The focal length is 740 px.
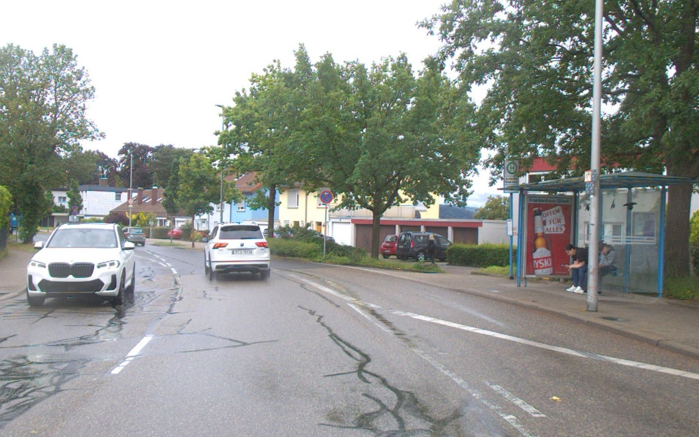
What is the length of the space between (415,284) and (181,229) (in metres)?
58.2

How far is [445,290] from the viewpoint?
1780 cm

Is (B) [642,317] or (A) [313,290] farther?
(A) [313,290]

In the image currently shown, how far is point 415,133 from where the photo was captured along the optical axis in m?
34.3

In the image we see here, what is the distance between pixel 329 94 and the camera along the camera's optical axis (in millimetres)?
34242

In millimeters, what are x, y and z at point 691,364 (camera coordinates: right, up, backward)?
(3808, -1556, -8421)

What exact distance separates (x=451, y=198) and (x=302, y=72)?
8930 millimetres

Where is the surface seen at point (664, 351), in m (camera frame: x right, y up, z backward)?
(3.82, -1.54, -9.15)

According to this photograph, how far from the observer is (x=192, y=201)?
53.2 metres

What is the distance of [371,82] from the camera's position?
3668 centimetres

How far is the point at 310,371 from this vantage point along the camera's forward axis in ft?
26.2

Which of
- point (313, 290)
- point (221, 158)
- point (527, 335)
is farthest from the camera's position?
point (221, 158)

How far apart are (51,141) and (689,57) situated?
37.8 metres

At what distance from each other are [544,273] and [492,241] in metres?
27.3

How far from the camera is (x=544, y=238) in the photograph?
62.1 feet

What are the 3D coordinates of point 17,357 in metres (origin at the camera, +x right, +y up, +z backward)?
(-4.15, -1.66, -9.13)

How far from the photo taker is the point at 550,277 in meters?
20.1

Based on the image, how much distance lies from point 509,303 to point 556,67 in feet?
21.3

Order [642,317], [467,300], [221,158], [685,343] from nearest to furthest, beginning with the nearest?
1. [685,343]
2. [642,317]
3. [467,300]
4. [221,158]

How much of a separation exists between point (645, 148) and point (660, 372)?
13.0 meters

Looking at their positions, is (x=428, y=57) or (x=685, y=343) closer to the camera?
(x=685, y=343)

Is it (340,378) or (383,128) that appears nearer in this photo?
(340,378)

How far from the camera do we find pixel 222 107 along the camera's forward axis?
44.1 m
